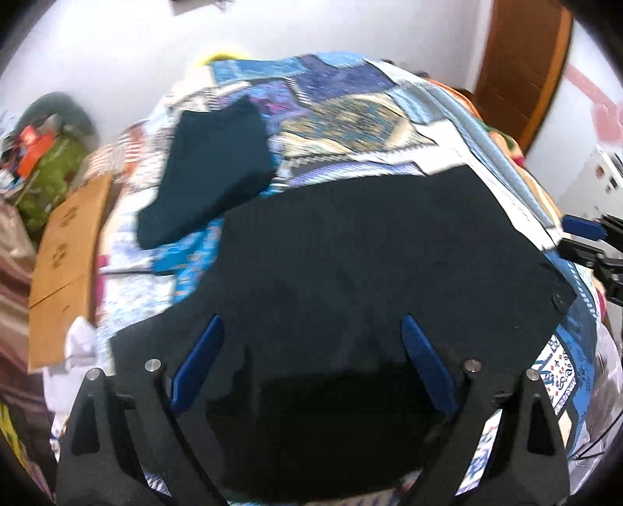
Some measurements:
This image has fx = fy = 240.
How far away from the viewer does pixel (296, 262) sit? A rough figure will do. 174 mm.
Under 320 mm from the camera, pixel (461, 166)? Yep.
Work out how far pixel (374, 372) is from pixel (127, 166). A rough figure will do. 846 mm.
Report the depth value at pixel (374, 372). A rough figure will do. 126 mm.
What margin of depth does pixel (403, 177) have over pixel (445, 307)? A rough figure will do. 74 mm.
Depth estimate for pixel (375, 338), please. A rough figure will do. 137 mm.
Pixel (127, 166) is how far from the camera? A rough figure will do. 564 mm.
